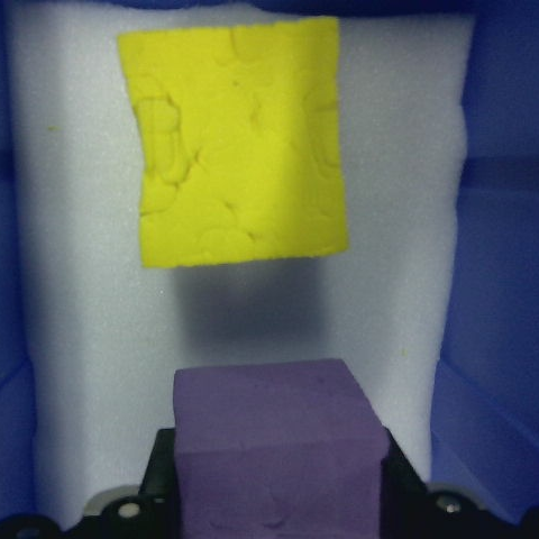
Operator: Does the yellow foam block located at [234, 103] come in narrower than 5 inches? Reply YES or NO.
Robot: YES
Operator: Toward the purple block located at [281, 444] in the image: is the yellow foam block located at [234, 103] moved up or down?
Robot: down
